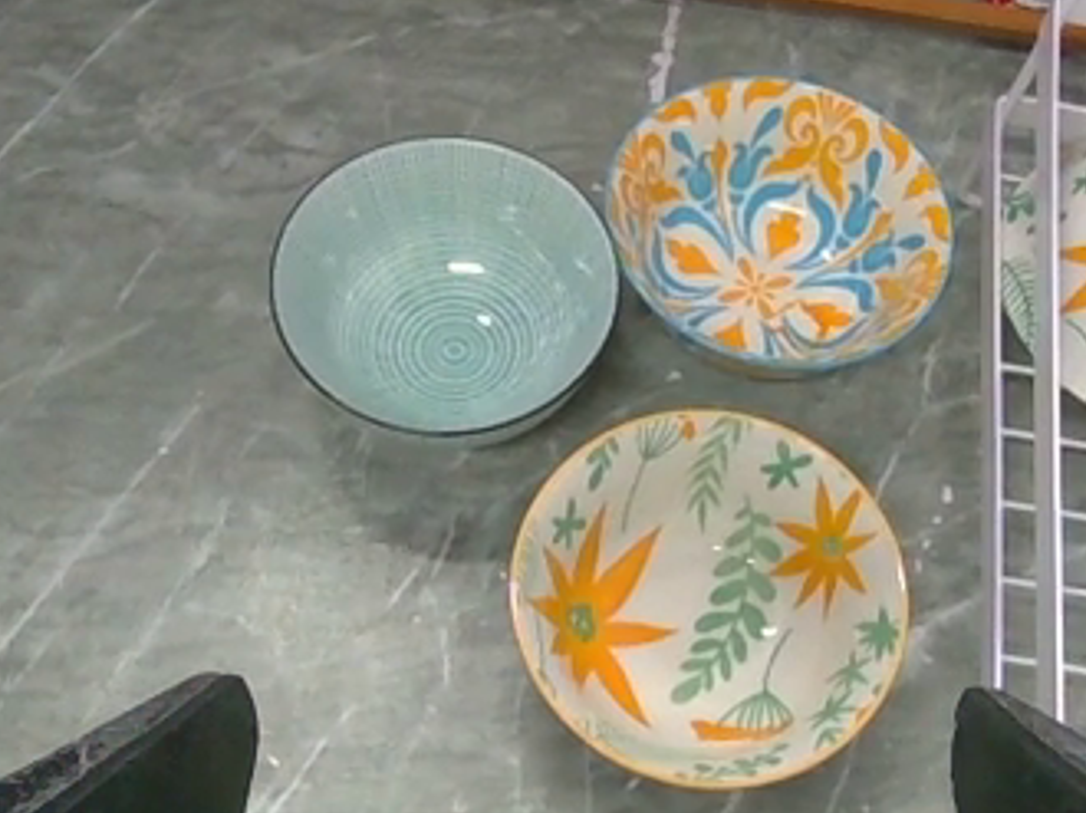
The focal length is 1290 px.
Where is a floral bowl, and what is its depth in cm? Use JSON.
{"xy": [778, 215], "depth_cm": 49.1}
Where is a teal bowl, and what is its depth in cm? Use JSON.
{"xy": [449, 274], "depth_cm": 44.6}
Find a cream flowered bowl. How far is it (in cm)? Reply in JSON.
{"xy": [702, 567], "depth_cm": 43.6}
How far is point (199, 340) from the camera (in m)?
0.464
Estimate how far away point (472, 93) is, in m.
0.516
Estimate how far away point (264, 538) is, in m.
0.438
